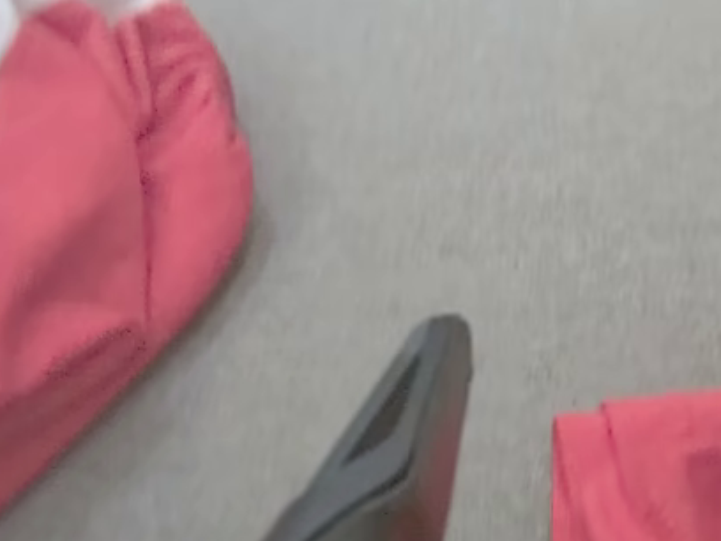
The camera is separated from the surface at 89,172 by twenty-two centimetres.
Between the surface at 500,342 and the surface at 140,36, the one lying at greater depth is the surface at 140,36.
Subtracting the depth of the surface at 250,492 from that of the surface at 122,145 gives four centimetres.
